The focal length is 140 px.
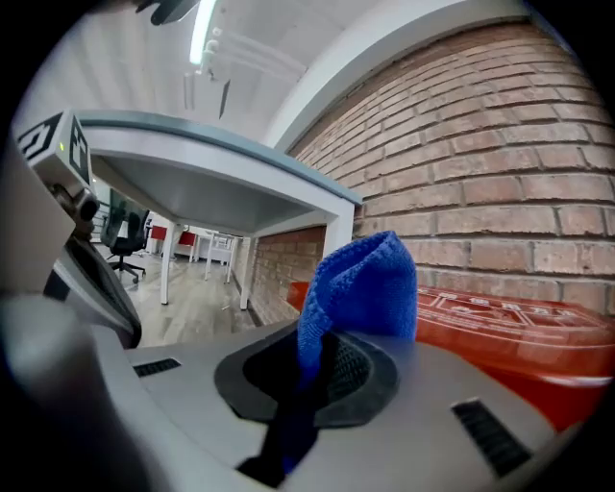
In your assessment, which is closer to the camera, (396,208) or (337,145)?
(396,208)

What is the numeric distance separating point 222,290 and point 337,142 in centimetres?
186.8

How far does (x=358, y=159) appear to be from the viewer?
448 millimetres

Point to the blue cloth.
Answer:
(361, 287)

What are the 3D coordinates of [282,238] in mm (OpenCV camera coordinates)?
(-168, -46, 850)

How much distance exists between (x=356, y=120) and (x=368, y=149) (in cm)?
22.4

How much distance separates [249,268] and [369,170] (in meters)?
1.288

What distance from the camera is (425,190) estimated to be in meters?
0.261

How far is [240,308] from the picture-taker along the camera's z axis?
1.223 meters

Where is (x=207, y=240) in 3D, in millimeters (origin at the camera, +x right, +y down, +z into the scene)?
(-2671, -152, 3306)

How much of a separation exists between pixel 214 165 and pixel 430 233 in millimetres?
422

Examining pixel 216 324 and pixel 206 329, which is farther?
pixel 216 324

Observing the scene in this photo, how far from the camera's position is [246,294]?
4.234 ft

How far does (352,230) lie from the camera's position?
38.4 cm

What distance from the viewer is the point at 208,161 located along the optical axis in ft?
0.646

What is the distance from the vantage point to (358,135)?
465mm

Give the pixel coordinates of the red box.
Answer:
(519, 327)

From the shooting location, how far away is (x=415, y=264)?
0.856 feet
